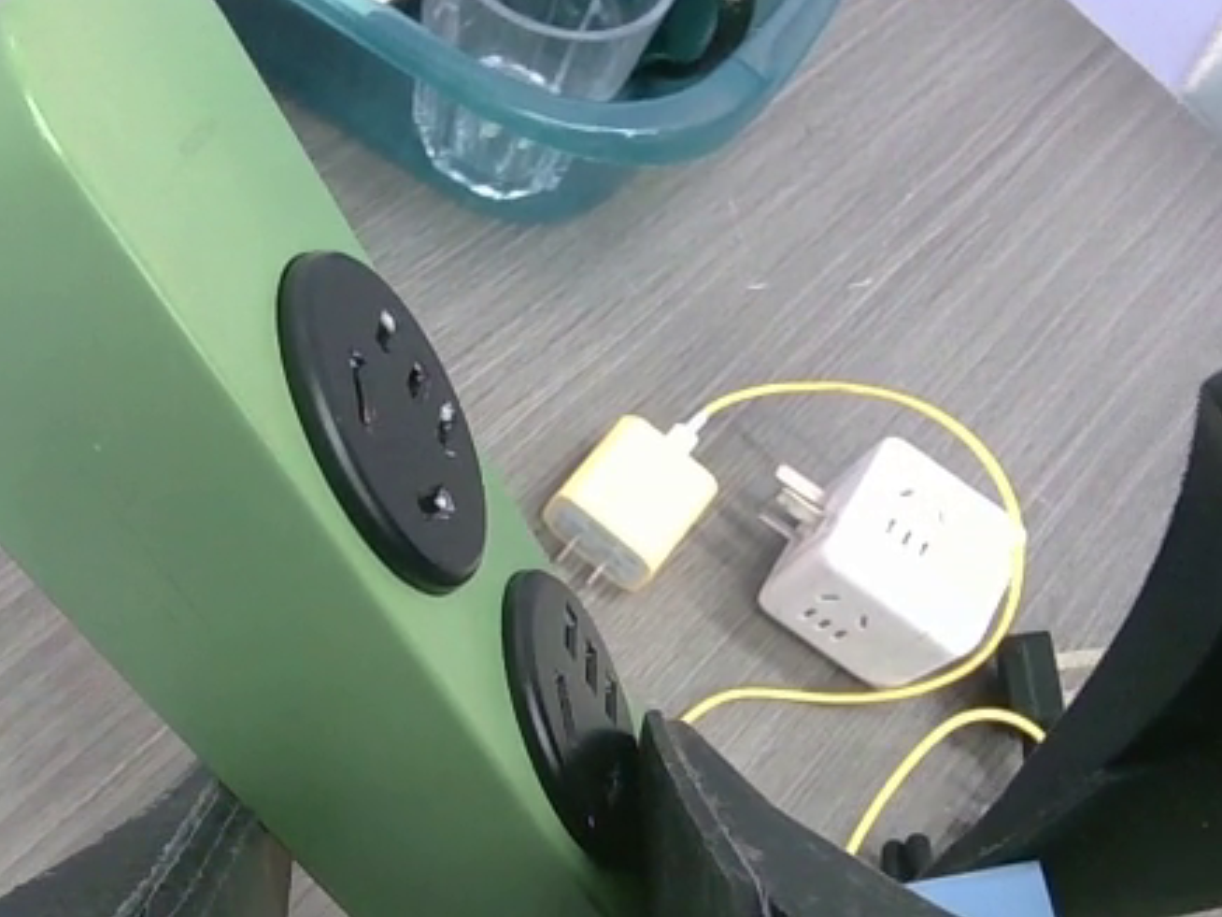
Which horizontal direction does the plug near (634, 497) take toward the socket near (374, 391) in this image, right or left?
left
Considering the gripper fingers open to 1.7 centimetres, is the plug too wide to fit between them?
yes
